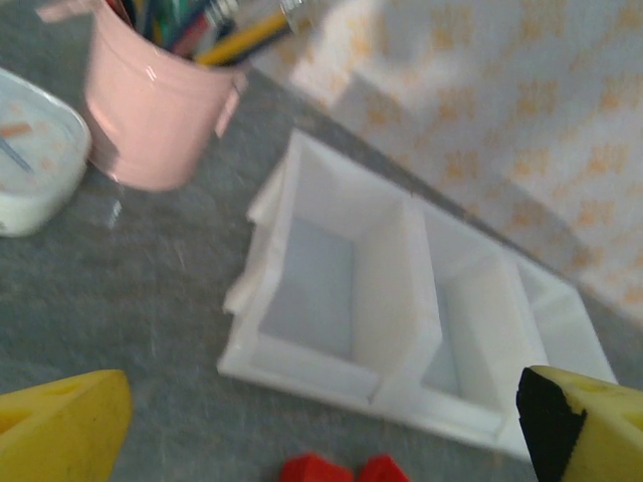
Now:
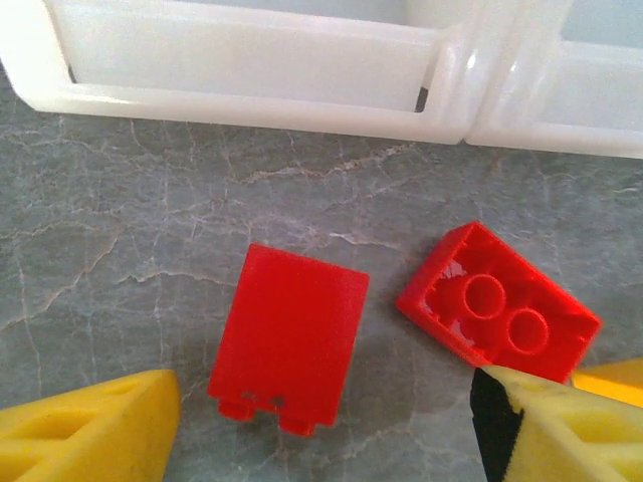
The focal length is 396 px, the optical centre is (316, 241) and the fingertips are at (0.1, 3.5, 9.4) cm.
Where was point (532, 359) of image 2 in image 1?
out of view
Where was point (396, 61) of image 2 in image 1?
[366, 384]
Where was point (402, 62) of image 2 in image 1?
[367, 384]
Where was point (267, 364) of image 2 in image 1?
out of view
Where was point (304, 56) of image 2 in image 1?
[337, 376]
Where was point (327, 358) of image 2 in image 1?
out of view
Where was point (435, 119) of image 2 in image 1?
[375, 407]
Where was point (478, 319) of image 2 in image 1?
out of view
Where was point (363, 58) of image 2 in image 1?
[355, 380]
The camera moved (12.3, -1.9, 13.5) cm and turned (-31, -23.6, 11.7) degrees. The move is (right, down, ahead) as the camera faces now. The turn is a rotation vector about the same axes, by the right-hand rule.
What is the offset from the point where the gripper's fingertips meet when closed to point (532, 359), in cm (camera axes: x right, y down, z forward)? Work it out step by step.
Same point in image 1: out of view, so can't triangulate
Depth by eye ≈ 11.4 cm
Right of the camera = (x − centre x) × depth / focal length = (532 − 316) × 11.4 / 396 = 6.2 cm
Down from the camera = (y − centre y) × depth / focal length = (359 − 241) × 11.4 / 396 = 3.4 cm
From the fingertips = (right, down, depth) − fingertips = (6.2, 3.4, 11.4) − (0.1, 3.5, 9.4) = (6.1, -0.1, 2.0) cm
If I closed now, would that point be between the fingertips? no
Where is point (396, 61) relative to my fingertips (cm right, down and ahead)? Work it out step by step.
Same point in image 1: (366, 384)
Lens distortion: small
Without the rotation = (366, 384) rotated by (31, 23.6, -11.7) degrees = (559, 132)
Parallax in x = 559 − 396 = 163 px
Pixels from centre = 559 − 316 = 243 px
Depth = (focal length × move right − pixels from centre × move ahead) / parallax = (396 × 12.3 − 243 × 13.5) / 163 = (4870.8 − 3280.5) / 163 = 1590.3 / 163 = 9.8 cm
Right of the camera = (x − centre x) × depth / focal length = (396 − 316) × 9.8 / 396 = 2.0 cm
Down from the camera = (y − centre y) × depth / focal length = (61 − 241) × 9.8 / 396 = -4.5 cm
From the fingertips = (right, down, depth) − fingertips = (2.0, -4.5, 9.8) − (0.1, 3.5, 9.4) = (1.9, -8.0, 0.4) cm
If I closed now, would that point be between the fingertips? no
